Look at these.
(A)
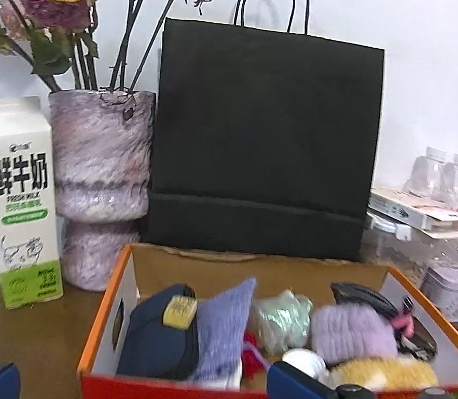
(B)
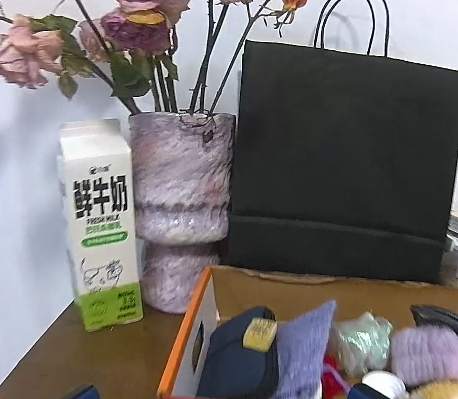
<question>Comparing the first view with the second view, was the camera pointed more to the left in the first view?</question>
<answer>no</answer>
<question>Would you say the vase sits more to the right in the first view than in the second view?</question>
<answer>no</answer>
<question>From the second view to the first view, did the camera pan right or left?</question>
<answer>right</answer>
